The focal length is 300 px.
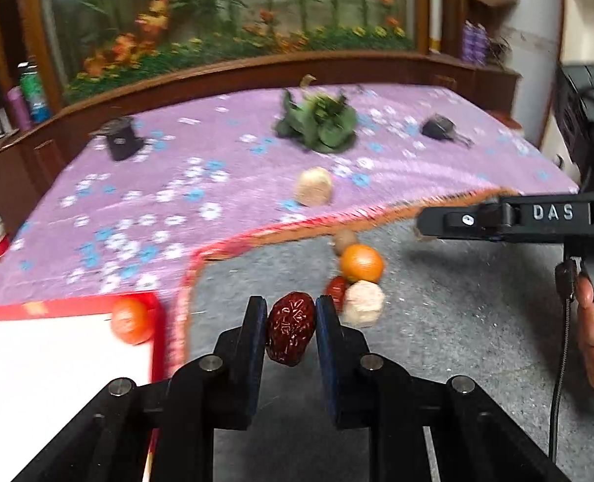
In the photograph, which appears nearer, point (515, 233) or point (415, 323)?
point (515, 233)

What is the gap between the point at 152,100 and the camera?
3.640ft

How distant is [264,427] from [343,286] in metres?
0.112

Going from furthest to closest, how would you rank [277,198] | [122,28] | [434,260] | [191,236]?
[122,28] → [277,198] → [191,236] → [434,260]

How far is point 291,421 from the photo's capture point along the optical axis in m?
0.158

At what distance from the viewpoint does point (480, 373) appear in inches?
6.55

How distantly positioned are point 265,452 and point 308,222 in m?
0.198

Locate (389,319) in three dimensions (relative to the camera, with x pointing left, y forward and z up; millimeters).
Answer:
(-67, 208, -57)

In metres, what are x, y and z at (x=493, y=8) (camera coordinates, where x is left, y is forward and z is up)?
(-1.110, 1.027, 1.267)

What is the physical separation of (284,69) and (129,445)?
1353mm

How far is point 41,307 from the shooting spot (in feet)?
0.643

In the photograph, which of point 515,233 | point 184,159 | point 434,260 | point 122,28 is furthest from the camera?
point 122,28

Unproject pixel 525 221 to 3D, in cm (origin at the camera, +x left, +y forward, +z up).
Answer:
(-10.4, 10.9, 0.8)

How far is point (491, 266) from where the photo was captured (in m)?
0.235

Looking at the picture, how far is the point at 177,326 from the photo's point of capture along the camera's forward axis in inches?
8.15

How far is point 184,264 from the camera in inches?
10.41

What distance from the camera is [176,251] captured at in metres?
0.277

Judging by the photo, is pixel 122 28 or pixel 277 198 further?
pixel 122 28

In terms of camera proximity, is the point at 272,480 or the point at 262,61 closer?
the point at 272,480

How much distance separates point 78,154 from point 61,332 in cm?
138.6

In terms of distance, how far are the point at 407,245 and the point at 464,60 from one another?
152.0cm

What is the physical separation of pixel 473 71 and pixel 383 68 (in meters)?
0.475

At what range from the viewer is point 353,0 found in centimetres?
107.7
